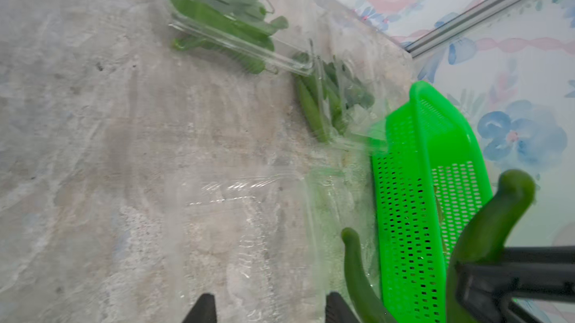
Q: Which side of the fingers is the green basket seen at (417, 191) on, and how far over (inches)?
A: 7.5 in to the right.
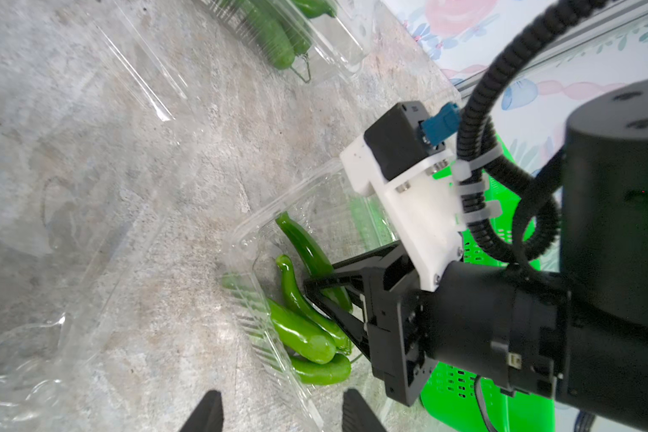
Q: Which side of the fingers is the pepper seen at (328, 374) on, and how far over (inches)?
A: 1.3 in to the right.
